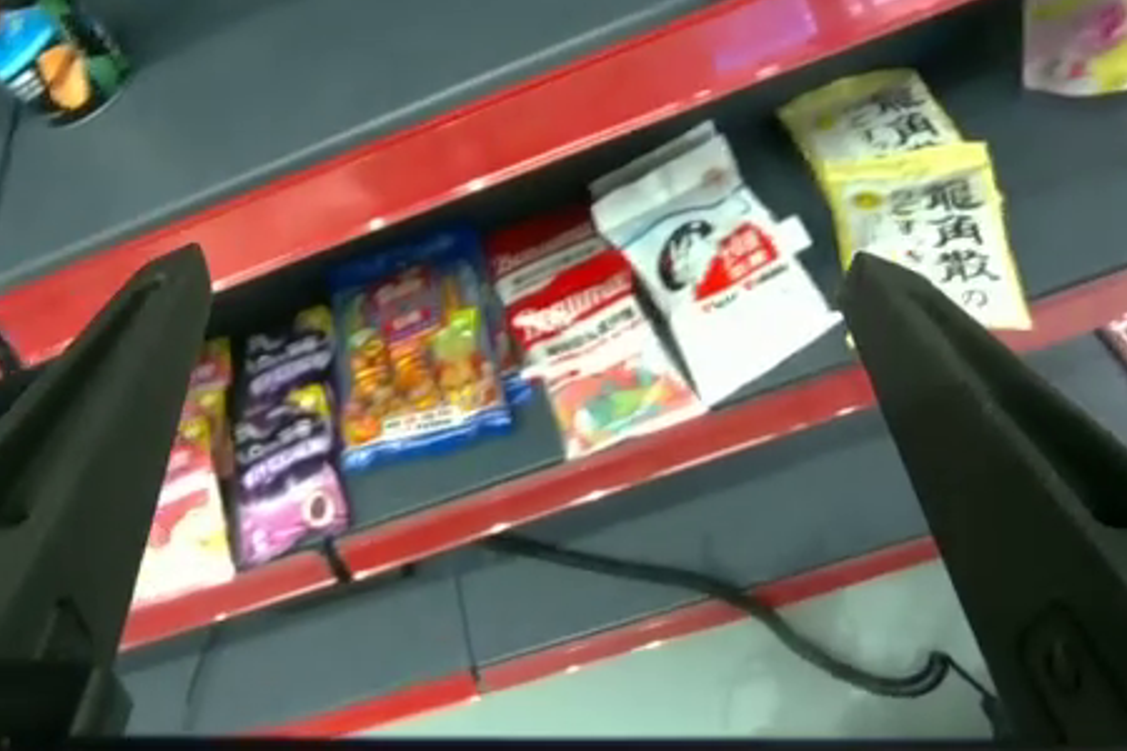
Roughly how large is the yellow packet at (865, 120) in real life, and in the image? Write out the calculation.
Real size ~ 13.0 cm
Opposite edges: (795, 141), (934, 100)
Apparent size = sqrt((934 - 795)**2 + (141 - 100)**2) = 145 px
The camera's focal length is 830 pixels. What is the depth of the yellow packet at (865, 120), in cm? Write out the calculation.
Distance = focal length * real size / apparent size = 830 * 13.0 / 145 = 74.4 cm
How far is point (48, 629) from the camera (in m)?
0.077
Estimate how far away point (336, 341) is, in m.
0.835
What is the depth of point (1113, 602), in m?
0.074
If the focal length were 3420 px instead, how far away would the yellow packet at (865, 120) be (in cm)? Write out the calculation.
Distance = focal length * real size / apparent size = 3420 * 13.0 / 145 = 306.6 cm
